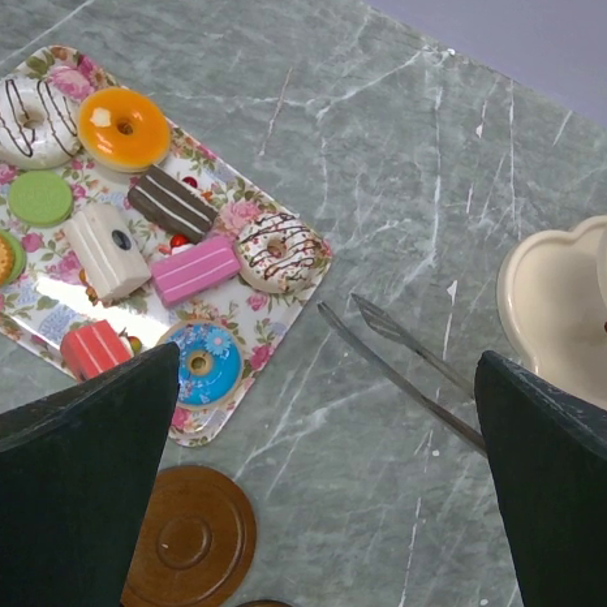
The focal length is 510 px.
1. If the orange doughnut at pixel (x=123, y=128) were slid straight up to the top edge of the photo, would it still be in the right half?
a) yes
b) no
b) no
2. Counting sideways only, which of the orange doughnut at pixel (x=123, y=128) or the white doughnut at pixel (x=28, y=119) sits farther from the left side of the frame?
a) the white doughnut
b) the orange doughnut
b) the orange doughnut
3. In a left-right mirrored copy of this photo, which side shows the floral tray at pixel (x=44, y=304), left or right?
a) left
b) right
b) right
